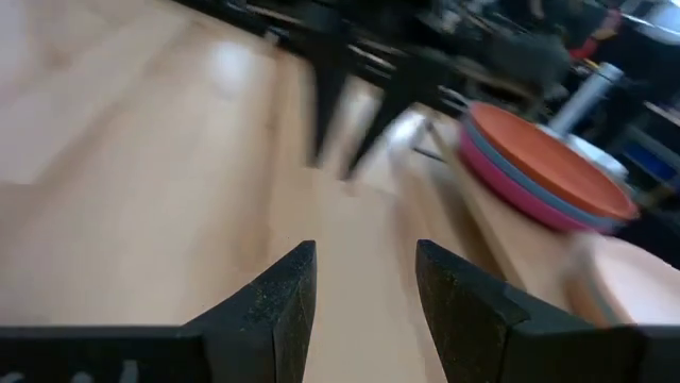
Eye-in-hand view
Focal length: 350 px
| measured fingertip distance to the light blue plate at (598,222) | 31.4 cm. |
